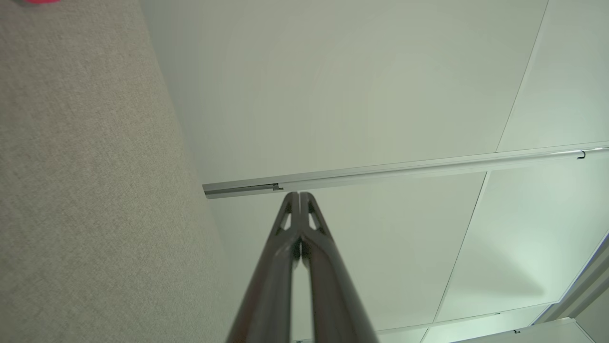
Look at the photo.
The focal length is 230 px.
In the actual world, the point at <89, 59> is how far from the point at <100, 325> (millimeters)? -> 215
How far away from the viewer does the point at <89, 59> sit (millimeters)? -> 189
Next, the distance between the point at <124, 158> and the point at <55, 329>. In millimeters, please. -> 139
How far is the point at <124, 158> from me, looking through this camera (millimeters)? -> 220
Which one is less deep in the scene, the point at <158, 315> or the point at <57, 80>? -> point at <57, 80>
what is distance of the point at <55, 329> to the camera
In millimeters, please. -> 139
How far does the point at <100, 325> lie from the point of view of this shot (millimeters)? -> 172
